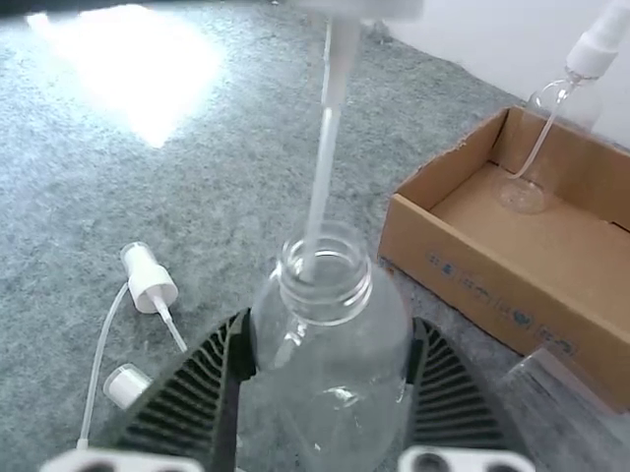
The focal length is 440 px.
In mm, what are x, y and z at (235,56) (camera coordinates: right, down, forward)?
(-83, -169, 417)

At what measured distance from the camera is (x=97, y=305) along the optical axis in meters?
0.24

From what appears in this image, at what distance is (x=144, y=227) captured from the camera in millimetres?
278

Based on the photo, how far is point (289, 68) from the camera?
0.41m

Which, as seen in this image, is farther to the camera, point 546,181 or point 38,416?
point 546,181

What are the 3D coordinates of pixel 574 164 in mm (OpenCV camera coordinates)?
(166, -48, 295)

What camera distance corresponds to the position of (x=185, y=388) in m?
0.09

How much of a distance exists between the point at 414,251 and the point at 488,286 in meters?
0.04

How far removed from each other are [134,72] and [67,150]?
0.11 meters

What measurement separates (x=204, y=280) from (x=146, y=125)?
0.509 ft

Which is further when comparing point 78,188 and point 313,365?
point 78,188

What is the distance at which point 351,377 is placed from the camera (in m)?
0.11

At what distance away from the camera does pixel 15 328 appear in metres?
0.23

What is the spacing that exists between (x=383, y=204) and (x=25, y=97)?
29.7 cm

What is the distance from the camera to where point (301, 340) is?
0.11 meters

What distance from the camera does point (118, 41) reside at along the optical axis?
41.7 centimetres

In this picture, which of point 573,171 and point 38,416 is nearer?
point 38,416

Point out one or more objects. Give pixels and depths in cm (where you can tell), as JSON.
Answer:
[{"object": "dip tube", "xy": [326, 138]}, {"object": "open bottle", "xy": [330, 333], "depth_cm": 10.4}]
